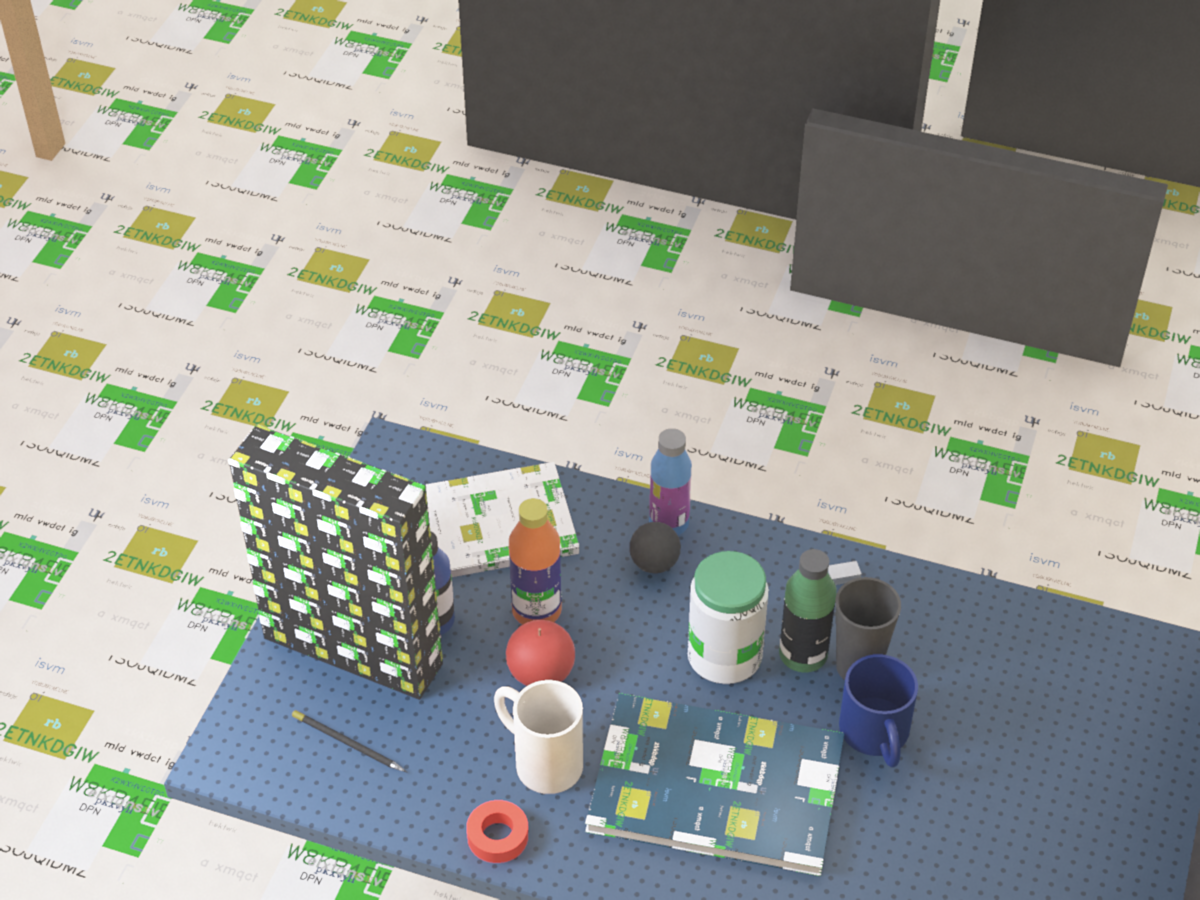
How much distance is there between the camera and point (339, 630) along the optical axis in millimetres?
2187

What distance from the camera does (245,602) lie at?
311.6cm

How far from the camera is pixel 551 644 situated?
7.167ft

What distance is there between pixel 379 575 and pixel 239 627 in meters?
1.06

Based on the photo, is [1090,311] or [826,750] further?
[1090,311]

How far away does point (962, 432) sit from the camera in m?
3.34

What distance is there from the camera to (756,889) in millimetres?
2065

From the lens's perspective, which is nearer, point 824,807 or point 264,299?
point 824,807

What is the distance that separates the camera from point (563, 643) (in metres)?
2.19

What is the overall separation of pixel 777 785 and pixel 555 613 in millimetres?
317

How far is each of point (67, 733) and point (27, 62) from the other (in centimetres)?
126.9

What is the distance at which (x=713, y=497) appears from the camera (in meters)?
3.25

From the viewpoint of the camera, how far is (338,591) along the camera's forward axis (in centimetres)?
213.4

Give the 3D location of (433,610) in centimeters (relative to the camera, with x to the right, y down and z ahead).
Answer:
(-17.1, 16.5, 216.4)

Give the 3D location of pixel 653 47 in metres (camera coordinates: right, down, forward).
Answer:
(0.089, -0.668, 3.503)

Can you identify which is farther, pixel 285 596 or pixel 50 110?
pixel 50 110

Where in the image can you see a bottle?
[808,614]

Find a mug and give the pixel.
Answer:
[543,717]

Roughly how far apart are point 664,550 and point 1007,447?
1.18 m
